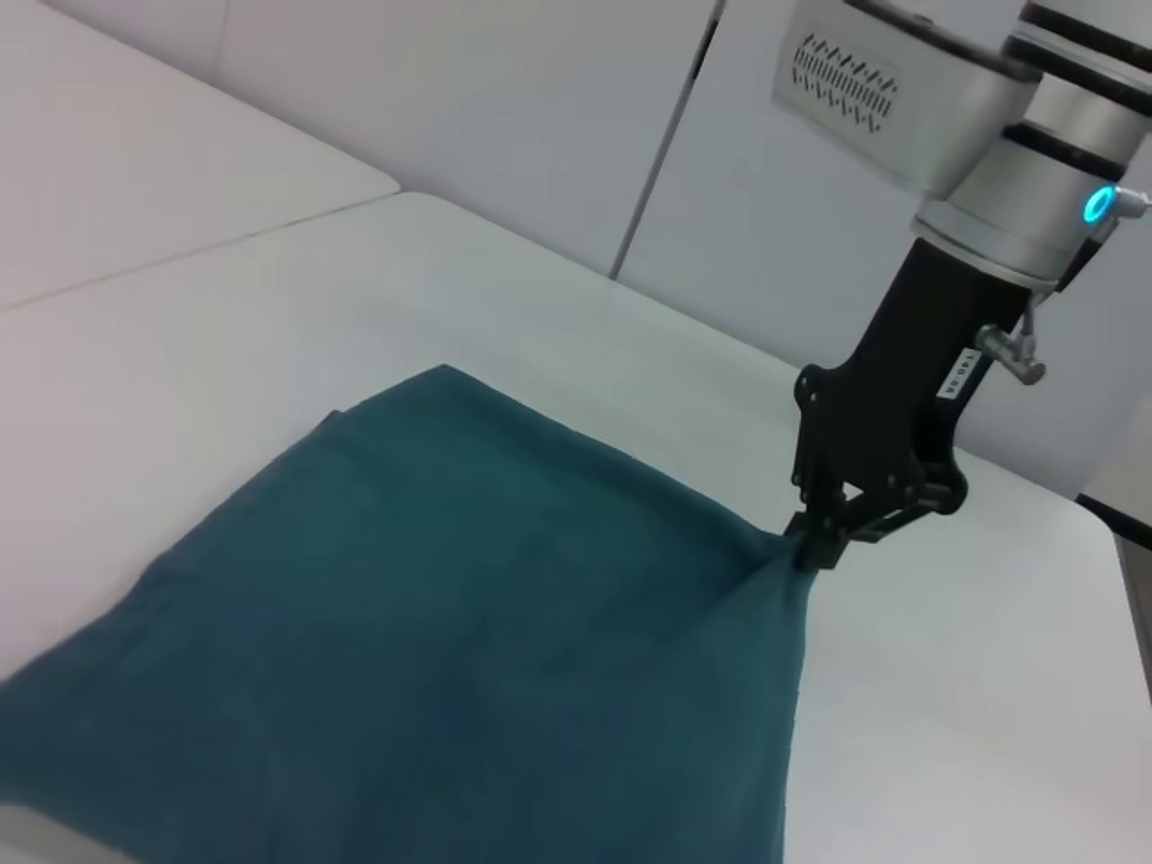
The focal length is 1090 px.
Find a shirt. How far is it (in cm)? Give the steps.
Position in the image: (432, 611)
Edge pixels: (101, 615), (805, 615)
Span in pixels = 805 - 101 = 704 px
Physical span ≈ 29.7 cm
Depth = focal length × physical span / span in pixels = 1090 × 29.7 / 704 = 46.0 cm
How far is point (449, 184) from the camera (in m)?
0.859
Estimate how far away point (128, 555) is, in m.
0.400
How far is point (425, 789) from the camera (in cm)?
35.3
